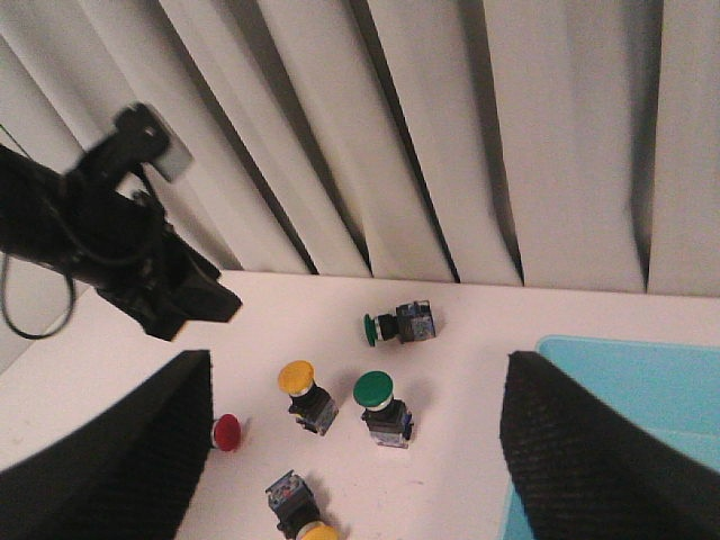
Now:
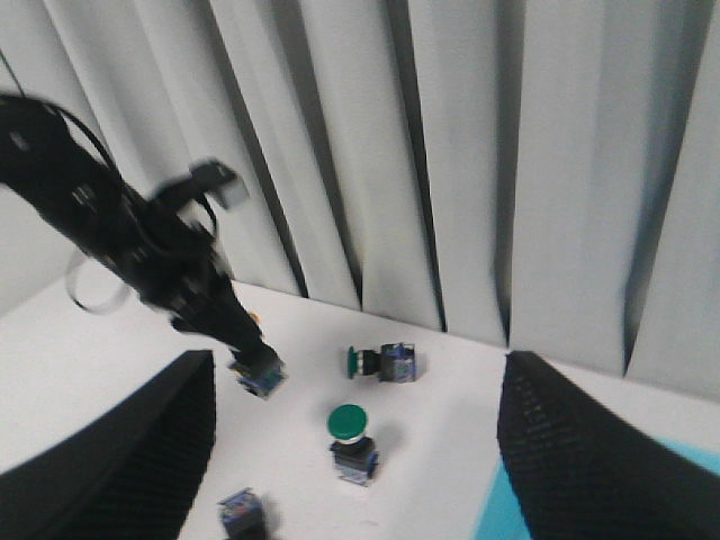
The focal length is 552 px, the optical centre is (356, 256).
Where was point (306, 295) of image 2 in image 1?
[315, 272]
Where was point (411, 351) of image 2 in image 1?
[426, 308]
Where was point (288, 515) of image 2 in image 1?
[335, 490]
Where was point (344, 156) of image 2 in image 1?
[322, 127]
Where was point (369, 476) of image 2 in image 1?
[406, 437]
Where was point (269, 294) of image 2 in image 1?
[278, 277]
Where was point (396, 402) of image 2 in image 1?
[421, 360]
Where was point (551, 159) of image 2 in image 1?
[529, 85]
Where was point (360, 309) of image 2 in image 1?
[371, 276]
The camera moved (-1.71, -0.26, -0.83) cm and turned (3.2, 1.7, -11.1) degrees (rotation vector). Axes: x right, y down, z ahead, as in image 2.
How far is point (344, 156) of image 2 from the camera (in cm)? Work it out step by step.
Same point in image 1: (322, 127)
Lens distortion: small
Corrected for the turn = (322, 127) rotated by (-3.2, -1.7, 11.1) degrees = (328, 153)
Parallax in x = 328 - 344 = -16 px
Pixels from centre = 328 - 356 = -28 px
Depth = (focal length × move right - pixels from centre × move ahead) / parallax = (552 × (-1.71) - (-28) × (-0.83)) / (-16) = (-943.92 - 23.24) / (-16) = -967.16 / (-16) = 60.4 cm
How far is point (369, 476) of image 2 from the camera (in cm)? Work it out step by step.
Same point in image 1: (406, 437)
Lens distortion: small
Corrected for the turn = (406, 437) rotated by (-3.2, -1.7, 11.1) degrees = (351, 476)
Parallax in x = 351 - 369 = -18 px
Pixels from centre = 351 - 356 = -5 px
Depth = (focal length × move right - pixels from centre × move ahead) / parallax = (552 × (-1.71) - (-5) × (-0.83)) / (-18) = (-943.92 - 4.15) / (-18) = -948.07 / (-18) = 52.7 cm
